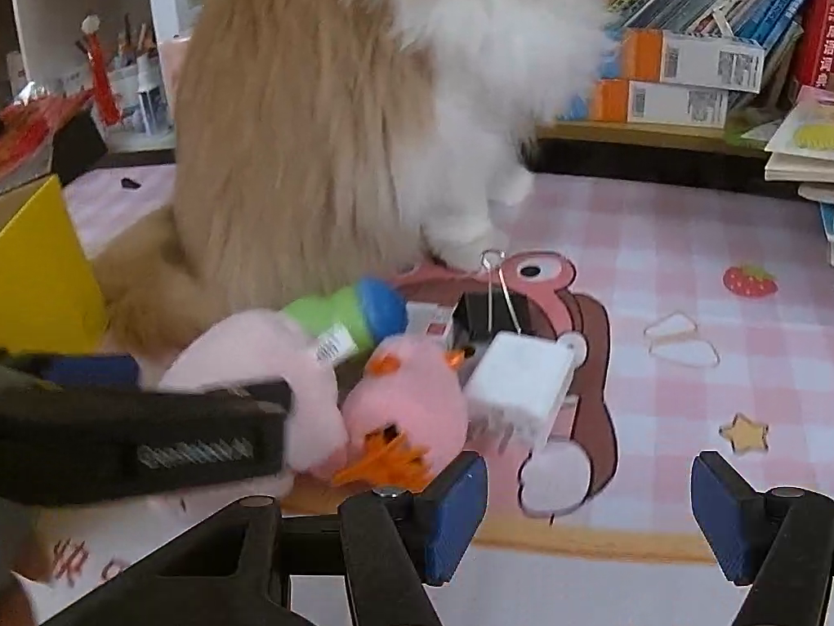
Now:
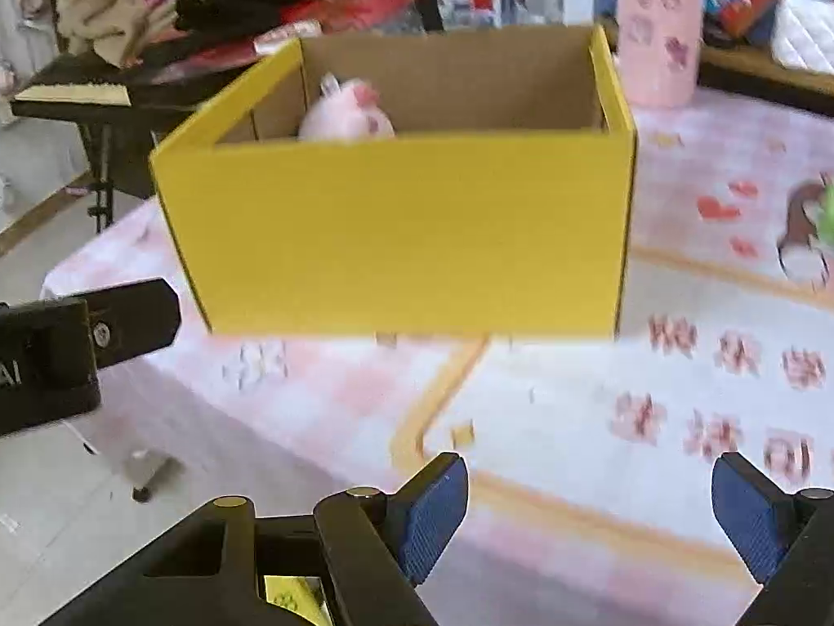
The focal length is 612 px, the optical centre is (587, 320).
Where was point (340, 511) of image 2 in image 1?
on the gripper
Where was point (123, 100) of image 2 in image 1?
out of view
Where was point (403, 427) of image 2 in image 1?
out of view
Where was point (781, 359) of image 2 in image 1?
hidden
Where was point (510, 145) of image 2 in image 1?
out of view
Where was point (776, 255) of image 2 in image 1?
hidden
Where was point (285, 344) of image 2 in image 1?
out of view
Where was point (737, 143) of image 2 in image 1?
hidden
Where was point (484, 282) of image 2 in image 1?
out of view
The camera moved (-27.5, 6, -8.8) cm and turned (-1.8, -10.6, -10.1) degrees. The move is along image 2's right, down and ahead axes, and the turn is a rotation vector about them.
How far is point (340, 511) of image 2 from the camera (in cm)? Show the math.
In image 1: it moves with the camera, so can't triangulate
Depth by eye ≈ 8.6 cm
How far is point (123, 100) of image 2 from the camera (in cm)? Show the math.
In image 1: out of view, so can't triangulate
Depth by eye ≈ 62.9 cm
